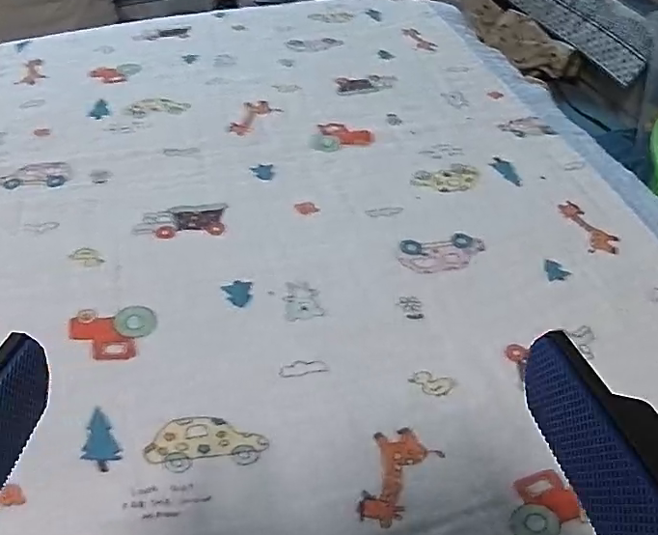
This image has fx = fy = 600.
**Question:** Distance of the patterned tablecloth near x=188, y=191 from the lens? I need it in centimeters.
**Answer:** 37 centimeters

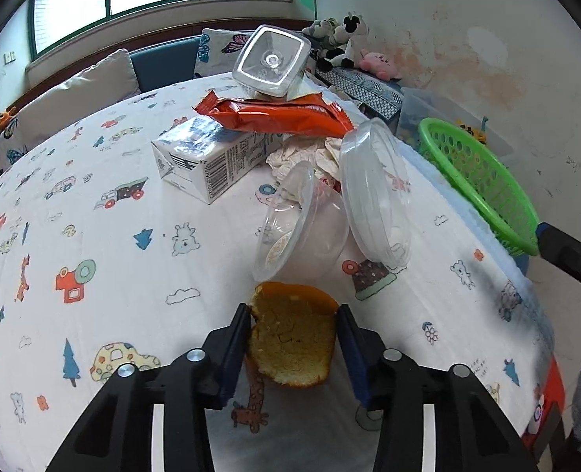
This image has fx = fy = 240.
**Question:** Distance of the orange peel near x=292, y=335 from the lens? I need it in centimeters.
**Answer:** 11 centimeters

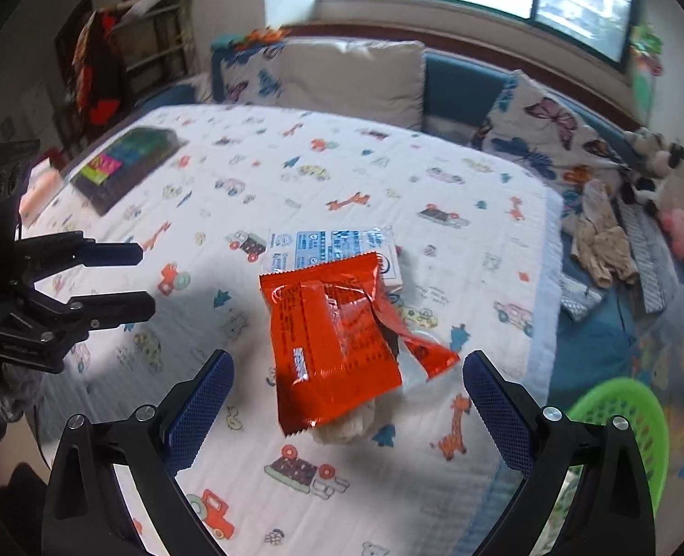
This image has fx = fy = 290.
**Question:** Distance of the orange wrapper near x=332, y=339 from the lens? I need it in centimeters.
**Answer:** 15 centimeters

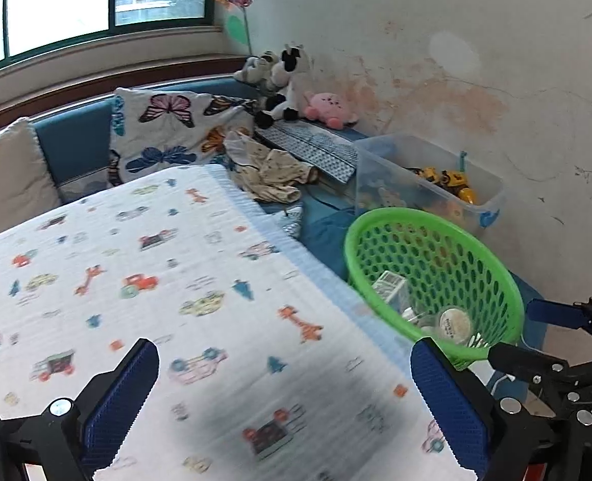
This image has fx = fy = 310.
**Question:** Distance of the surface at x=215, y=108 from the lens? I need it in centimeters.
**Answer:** 116 centimeters

